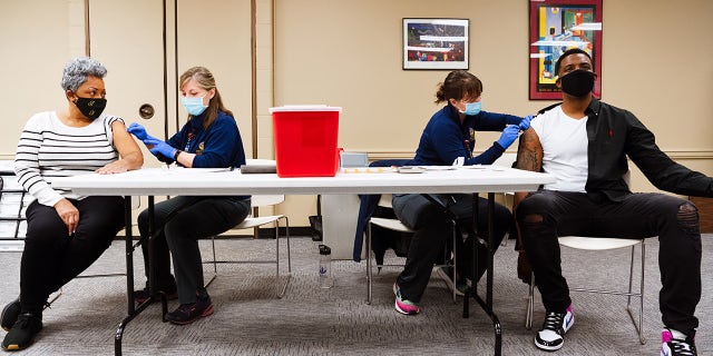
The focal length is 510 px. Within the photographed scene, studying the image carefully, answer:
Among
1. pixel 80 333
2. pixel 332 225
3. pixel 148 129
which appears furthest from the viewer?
pixel 148 129

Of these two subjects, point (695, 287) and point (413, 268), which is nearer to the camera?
point (695, 287)

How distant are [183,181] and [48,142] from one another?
1014 mm

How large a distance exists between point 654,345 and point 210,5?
143 inches

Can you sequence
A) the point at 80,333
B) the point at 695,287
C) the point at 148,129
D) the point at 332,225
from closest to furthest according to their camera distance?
the point at 695,287
the point at 80,333
the point at 332,225
the point at 148,129

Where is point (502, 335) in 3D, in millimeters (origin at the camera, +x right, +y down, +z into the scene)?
(585, 630, 2033)

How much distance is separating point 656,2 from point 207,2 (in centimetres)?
366

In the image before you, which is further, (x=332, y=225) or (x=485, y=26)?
(x=485, y=26)

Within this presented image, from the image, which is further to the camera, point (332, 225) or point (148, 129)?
point (148, 129)

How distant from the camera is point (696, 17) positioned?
4.24 meters

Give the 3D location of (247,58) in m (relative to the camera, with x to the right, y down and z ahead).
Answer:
(-0.86, -0.94, 4.01)

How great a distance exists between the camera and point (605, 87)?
425 cm

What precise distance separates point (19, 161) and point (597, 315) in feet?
8.40

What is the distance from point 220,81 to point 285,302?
218 cm

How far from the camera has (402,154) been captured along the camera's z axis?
13.6 feet

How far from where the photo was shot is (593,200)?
2016mm

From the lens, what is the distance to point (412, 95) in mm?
4156

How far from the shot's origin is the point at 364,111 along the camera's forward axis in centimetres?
416

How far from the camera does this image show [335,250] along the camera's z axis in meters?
3.19

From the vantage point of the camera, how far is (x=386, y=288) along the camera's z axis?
271 centimetres

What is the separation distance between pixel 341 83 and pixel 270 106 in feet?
1.98

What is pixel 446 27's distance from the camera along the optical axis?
13.5ft

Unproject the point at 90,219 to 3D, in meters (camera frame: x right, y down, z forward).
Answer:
(-1.07, 0.17, 2.05)
